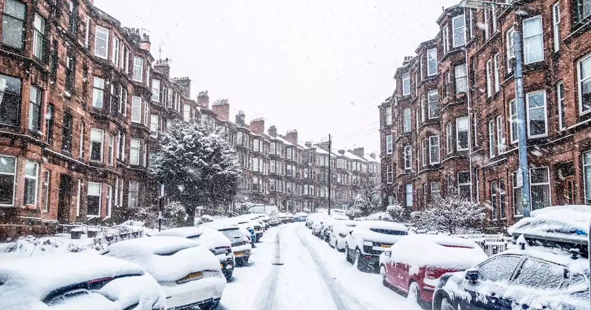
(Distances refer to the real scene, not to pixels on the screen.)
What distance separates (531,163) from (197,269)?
1652 cm

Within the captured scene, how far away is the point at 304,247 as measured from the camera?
2155cm

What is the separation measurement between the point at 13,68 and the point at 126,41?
14840 millimetres

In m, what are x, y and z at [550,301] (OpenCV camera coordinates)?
(2.69, 1.54, 4.61)

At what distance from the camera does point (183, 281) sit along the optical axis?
7.46 meters

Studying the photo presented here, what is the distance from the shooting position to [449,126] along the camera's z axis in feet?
93.4

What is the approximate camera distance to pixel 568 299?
14.5 ft

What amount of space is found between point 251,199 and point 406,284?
5658 cm

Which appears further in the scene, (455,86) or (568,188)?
(455,86)

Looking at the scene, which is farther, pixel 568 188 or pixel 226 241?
pixel 568 188

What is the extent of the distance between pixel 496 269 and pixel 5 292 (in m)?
5.91

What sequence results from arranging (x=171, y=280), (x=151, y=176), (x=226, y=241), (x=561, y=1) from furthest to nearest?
(x=151, y=176)
(x=561, y=1)
(x=226, y=241)
(x=171, y=280)

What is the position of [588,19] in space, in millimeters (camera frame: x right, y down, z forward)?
(10232, -4749, 15281)

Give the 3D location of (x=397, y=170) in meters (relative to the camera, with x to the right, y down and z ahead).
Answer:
(10.26, 1.61, 44.09)

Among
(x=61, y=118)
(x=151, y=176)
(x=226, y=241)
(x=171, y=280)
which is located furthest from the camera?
(x=151, y=176)

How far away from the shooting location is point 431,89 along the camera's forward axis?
33.0 m

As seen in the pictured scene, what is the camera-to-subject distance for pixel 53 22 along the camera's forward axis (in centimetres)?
2109

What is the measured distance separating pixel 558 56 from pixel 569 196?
5.66 m

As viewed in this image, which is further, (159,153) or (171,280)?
(159,153)

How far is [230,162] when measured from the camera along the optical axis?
3359 centimetres

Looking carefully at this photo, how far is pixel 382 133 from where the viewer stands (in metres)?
53.1

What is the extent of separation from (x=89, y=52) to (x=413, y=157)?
1036 inches

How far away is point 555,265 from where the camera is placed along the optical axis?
4.91 m
